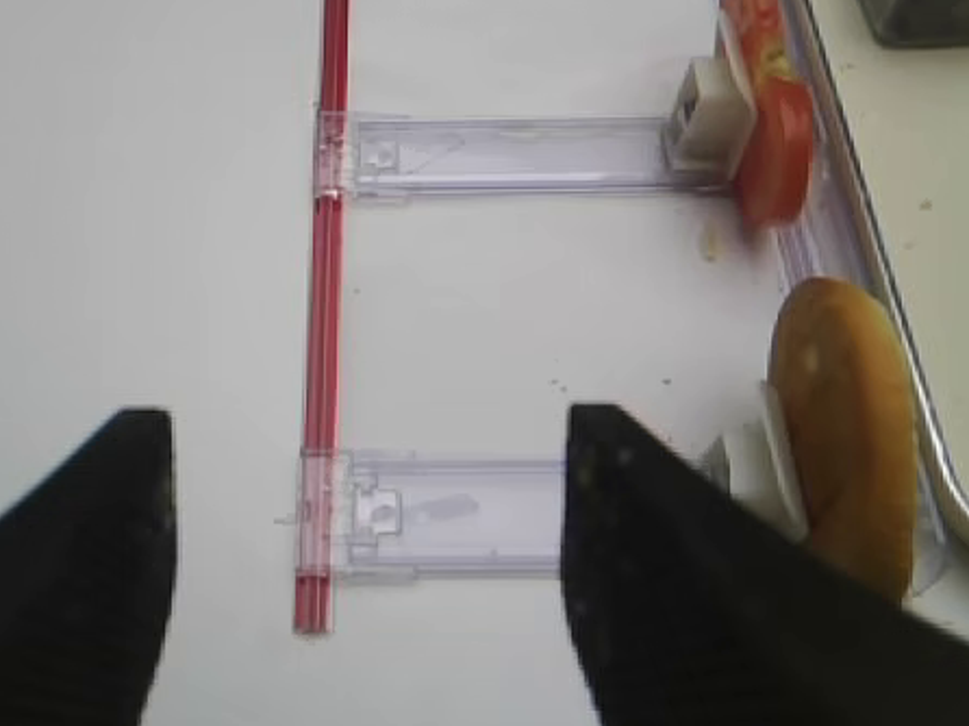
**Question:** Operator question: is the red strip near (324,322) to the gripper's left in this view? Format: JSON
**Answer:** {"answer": true}

